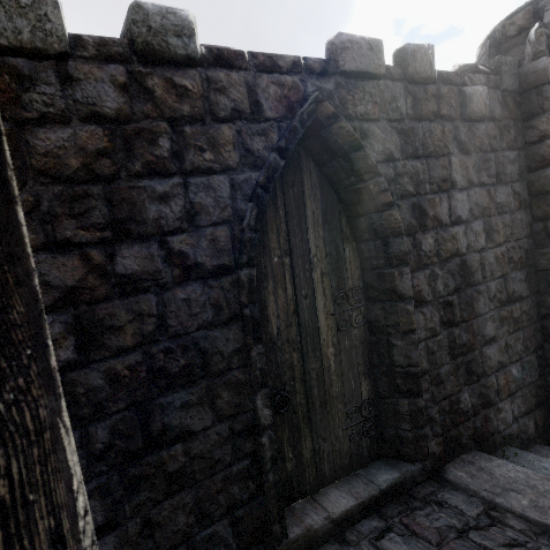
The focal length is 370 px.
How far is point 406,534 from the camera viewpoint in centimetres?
373

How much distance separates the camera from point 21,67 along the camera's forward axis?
7.42 ft

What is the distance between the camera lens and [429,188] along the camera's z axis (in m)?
4.49

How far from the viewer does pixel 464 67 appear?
5.18 metres

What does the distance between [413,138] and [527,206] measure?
249 cm

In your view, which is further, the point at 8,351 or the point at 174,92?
the point at 174,92

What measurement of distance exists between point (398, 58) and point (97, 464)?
489 centimetres

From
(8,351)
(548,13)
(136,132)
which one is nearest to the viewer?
(8,351)

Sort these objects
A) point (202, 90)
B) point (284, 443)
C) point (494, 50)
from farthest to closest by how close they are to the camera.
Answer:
point (494, 50) → point (284, 443) → point (202, 90)

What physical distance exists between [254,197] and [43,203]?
1591mm

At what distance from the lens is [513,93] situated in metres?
5.45

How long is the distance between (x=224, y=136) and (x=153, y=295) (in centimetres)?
142

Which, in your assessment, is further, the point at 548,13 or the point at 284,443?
the point at 548,13

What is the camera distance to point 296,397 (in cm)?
394

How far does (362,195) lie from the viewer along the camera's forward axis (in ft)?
13.4

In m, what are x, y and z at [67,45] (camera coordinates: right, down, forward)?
(-1.36, -1.50, 2.35)

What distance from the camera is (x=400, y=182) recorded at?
422 centimetres

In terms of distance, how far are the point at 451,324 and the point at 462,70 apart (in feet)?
11.1

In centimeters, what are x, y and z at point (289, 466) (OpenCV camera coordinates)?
(15, 204, 391)

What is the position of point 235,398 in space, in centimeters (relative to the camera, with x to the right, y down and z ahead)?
(-35, 108, 318)

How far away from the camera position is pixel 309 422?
404 centimetres

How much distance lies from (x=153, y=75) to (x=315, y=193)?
192 cm
